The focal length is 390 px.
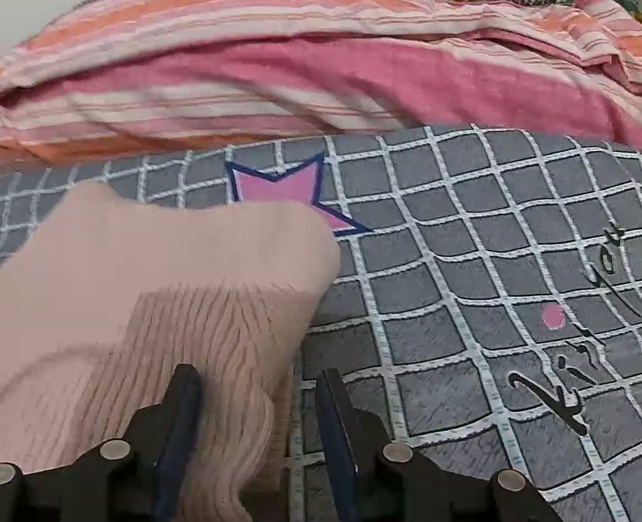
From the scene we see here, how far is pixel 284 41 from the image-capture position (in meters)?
0.309

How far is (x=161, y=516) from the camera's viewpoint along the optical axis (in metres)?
0.060

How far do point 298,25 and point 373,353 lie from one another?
0.283 meters

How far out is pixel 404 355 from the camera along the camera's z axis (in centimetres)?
17.8

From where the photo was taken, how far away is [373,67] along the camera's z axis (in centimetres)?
30.7

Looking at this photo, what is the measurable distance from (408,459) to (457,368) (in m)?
0.103

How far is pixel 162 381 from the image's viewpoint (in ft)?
0.367

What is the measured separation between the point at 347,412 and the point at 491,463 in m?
0.078

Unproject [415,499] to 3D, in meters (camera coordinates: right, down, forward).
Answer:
(0.020, 0.045, 0.064)

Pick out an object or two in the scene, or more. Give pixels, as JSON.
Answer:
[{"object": "garment", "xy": [126, 305]}]

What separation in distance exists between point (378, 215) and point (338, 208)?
3.1 cm

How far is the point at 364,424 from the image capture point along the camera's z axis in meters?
0.089

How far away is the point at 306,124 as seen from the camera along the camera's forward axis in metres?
0.339

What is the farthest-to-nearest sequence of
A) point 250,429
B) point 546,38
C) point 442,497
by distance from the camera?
point 546,38, point 250,429, point 442,497

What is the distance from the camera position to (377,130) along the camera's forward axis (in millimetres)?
333

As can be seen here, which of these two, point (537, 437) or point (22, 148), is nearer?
point (537, 437)

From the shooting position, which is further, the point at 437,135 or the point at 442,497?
the point at 437,135

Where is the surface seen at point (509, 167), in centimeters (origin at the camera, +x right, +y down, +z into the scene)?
(15.3, -7.5, 28.1)
